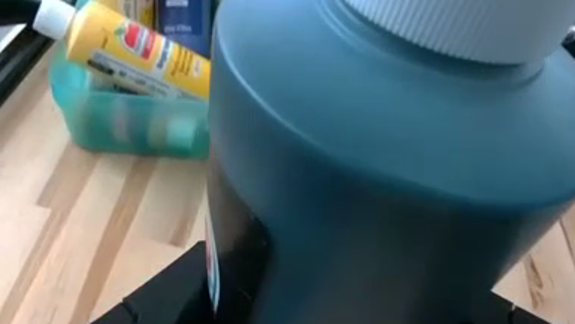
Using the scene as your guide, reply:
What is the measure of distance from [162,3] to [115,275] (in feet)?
0.764

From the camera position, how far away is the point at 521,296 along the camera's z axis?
37.9 cm

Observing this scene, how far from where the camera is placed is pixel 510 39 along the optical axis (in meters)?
0.048

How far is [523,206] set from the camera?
46mm

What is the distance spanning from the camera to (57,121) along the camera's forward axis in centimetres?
39.5

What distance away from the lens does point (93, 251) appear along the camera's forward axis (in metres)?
0.323

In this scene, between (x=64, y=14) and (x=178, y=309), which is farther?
(x=64, y=14)

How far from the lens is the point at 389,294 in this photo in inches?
2.22

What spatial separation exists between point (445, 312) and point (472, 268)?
0.011m

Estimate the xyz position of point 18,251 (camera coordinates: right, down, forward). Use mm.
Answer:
(-180, 60, 310)

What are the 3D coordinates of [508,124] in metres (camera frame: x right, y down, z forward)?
(0.022, -0.004, 0.050)

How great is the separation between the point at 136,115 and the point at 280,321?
1.036 feet

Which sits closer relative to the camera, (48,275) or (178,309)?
(178,309)

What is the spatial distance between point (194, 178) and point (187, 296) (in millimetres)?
316

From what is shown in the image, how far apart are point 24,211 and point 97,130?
7.9 centimetres

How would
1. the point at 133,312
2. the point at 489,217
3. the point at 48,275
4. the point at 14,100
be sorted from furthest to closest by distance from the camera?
the point at 14,100, the point at 48,275, the point at 133,312, the point at 489,217

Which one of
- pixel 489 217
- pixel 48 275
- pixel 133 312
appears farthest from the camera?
pixel 48 275

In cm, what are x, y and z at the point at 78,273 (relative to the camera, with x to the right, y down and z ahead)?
(-13.9, 7.4, 31.0)

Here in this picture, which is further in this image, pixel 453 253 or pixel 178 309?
pixel 178 309

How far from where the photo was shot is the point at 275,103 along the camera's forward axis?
1.89 inches

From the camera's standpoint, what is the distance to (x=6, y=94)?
0.397m

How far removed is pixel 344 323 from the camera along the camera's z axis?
0.061 m

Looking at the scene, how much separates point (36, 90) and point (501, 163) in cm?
44.1
